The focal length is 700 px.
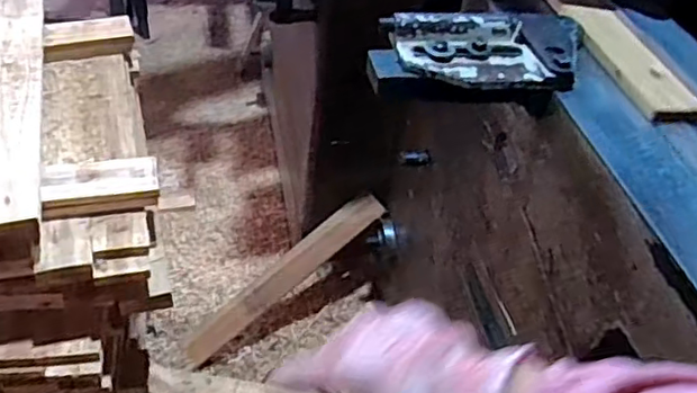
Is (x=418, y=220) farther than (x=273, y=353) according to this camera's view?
No

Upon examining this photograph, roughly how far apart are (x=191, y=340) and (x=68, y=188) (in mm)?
636

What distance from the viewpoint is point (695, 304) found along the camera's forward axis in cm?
54.2

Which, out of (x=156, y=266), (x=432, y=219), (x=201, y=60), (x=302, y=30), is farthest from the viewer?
(x=201, y=60)

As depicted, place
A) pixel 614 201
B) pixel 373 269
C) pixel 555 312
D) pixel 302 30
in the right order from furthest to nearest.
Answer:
pixel 373 269, pixel 302 30, pixel 555 312, pixel 614 201

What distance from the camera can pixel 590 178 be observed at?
2.212 ft

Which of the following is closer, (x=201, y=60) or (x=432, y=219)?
(x=432, y=219)

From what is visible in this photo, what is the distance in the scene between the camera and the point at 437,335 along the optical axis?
1.613ft

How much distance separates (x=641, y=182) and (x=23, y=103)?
71.2cm

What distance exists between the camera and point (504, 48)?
0.759 metres

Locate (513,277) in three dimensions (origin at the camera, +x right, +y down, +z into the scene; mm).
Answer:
(196, 96, 848)

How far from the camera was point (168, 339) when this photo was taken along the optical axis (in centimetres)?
136.5

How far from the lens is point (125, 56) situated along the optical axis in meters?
1.079

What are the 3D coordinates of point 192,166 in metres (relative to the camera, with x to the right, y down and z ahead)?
(-0.396, -0.078, 1.762)

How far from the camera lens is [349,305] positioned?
4.809 feet

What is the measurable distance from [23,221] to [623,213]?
594 mm

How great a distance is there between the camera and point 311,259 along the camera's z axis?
1379 mm

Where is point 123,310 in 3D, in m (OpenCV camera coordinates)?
(-0.269, 0.134, 0.832)

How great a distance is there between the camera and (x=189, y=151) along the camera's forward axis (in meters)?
1.798

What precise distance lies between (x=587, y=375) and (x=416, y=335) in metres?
0.114

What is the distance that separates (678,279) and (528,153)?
26.8 cm

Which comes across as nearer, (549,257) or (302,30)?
(549,257)

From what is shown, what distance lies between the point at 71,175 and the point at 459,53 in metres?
0.470
